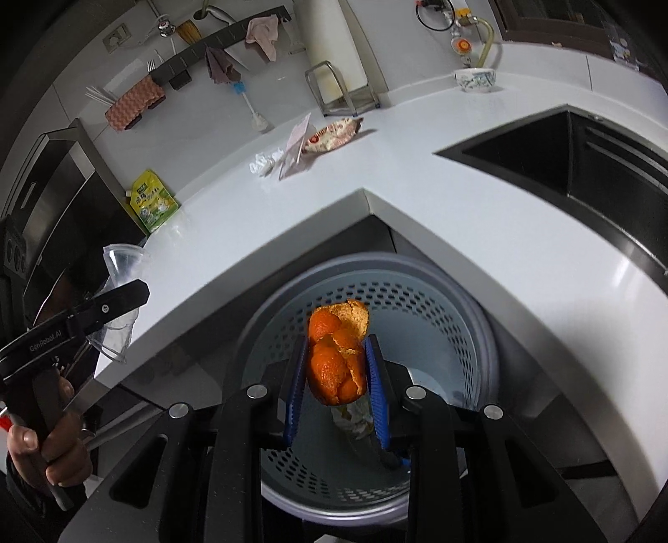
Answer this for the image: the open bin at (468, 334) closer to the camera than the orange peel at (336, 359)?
no
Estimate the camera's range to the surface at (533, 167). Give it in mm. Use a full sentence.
The distance from the camera to the surface at (533, 167) is 178 mm.
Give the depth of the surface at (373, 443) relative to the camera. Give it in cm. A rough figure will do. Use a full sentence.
The camera is separated from the surface at (373, 443) by 35 cm.
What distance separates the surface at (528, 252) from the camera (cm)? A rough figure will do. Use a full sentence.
The surface at (528, 252) sits 13 cm from the camera.
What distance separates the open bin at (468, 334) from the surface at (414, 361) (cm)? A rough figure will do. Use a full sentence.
As the crow flies, the open bin at (468, 334) to the surface at (414, 361) is 22 cm.
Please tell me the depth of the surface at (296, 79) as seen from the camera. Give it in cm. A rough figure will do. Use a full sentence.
Measured from the camera, the surface at (296, 79) is 59 cm away.
